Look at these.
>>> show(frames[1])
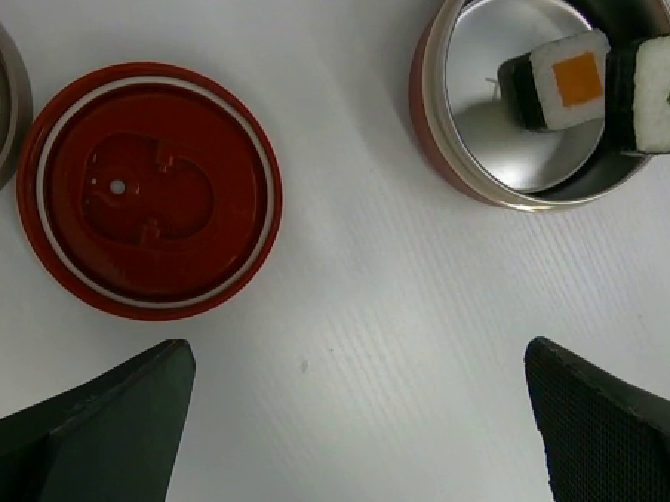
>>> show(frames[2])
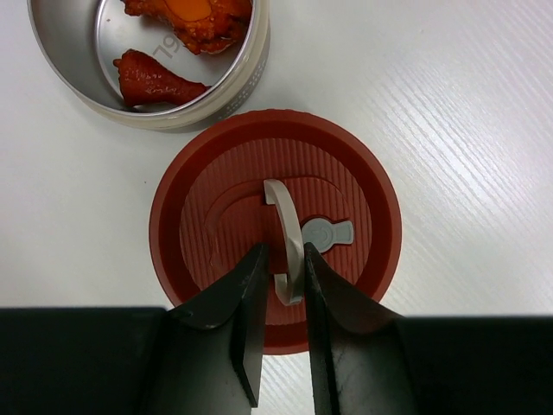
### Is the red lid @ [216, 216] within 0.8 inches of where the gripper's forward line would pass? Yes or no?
No

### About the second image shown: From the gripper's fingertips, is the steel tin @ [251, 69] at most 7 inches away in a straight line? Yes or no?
Yes

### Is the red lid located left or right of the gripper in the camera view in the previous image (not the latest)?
left

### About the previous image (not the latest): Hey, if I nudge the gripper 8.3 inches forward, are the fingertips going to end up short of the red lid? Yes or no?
No

